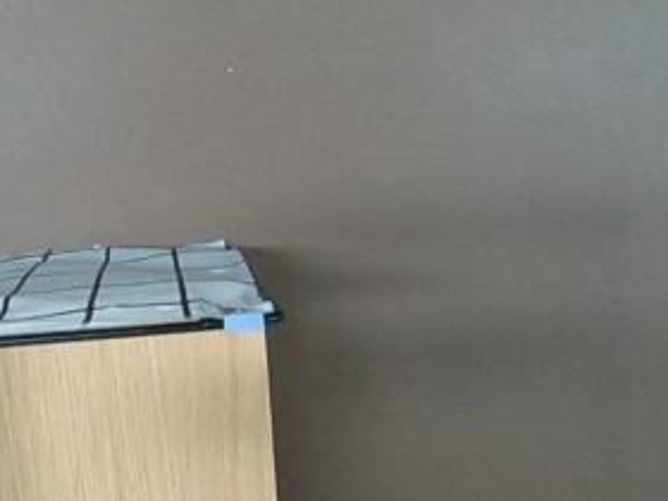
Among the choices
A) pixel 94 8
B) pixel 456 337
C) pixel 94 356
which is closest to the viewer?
pixel 94 356

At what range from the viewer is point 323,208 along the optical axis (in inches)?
22.55

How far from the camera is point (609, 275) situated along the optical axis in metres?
0.607

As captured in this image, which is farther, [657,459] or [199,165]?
[657,459]

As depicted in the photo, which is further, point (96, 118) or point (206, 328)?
point (96, 118)

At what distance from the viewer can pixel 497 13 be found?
0.577 meters

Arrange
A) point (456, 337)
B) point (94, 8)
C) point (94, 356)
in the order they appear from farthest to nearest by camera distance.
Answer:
point (456, 337) > point (94, 8) > point (94, 356)

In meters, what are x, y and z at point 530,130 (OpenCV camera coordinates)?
(0.116, -0.072, 0.588)

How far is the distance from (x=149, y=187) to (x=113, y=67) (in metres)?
0.074

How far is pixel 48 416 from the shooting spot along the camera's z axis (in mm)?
377

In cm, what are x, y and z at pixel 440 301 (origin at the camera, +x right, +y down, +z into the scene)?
(6.4, 3.3, 59.1)

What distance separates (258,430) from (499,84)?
0.289 m

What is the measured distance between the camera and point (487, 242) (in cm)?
59.2

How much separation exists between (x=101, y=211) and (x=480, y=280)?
9.38 inches

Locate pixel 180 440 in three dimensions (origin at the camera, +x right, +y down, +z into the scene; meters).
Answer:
(-0.066, 0.081, 0.388)

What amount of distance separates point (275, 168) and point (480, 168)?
4.93 inches

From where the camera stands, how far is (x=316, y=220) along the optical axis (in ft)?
1.879

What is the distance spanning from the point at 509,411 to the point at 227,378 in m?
0.275

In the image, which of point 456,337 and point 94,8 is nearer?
point 94,8

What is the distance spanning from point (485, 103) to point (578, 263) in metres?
0.115

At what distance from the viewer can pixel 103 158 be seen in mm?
547

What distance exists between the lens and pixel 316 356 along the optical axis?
0.582 metres

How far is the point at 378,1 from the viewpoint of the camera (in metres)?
0.564
